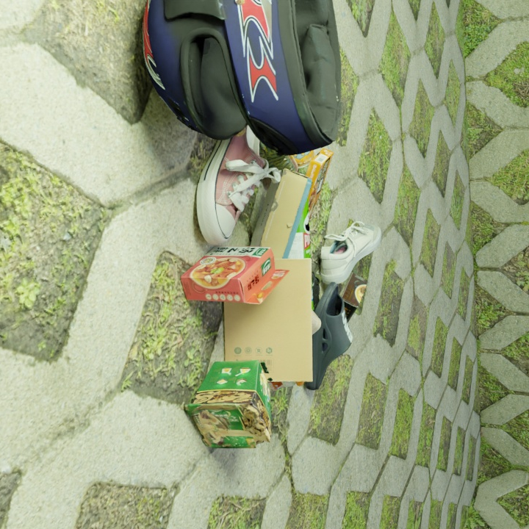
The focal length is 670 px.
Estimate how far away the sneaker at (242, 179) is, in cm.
107.1
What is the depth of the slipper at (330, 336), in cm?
138.2
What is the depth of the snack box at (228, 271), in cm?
102.9
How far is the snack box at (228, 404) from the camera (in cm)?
107.5
